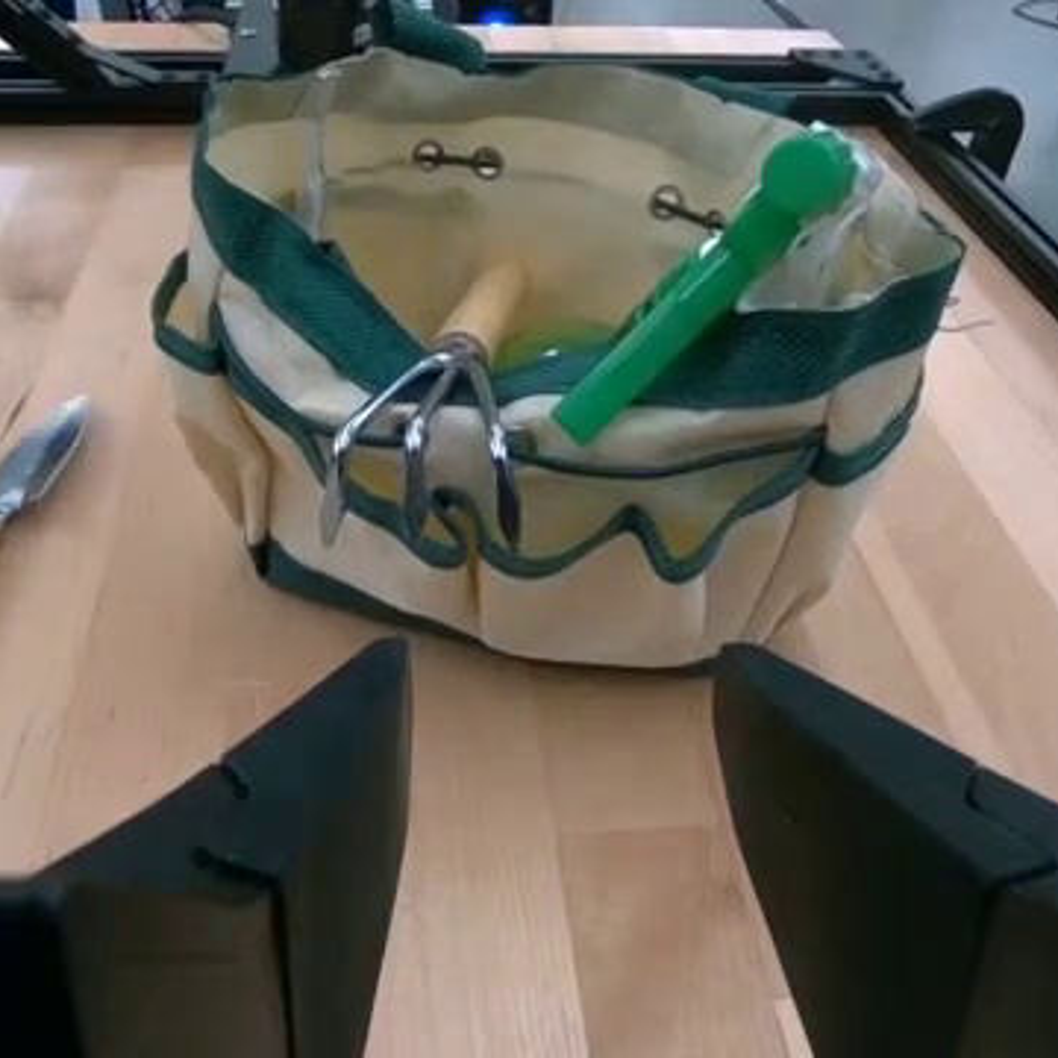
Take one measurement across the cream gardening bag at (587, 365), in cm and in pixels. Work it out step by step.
Physical span: about 17.7 cm
Edge pixels: (187, 254), (889, 450)
Apparent span = sqrt((889 - 187)^2 + (450 - 254)^2) = 729 px
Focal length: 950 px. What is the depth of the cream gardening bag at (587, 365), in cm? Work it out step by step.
Depth = focal length * physical span / apparent span = 950 * 17.7 / 729 = 23.1 cm
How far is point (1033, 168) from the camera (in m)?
2.648
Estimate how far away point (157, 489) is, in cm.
35.3
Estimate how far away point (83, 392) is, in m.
0.392
